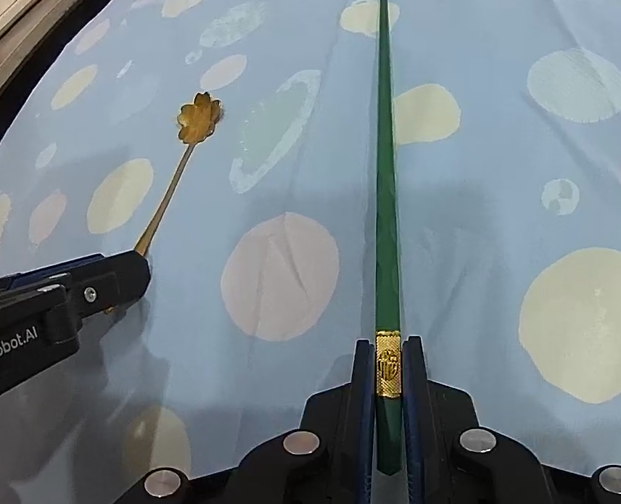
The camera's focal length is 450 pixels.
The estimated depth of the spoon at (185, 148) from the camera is 219 millimeters.
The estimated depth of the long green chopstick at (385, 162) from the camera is 162 millimeters.
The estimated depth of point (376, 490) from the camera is 112 millimeters.
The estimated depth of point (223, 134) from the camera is 213 millimeters.
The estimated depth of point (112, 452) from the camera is 149 millimeters.
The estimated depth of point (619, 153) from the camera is 132 millimeters.
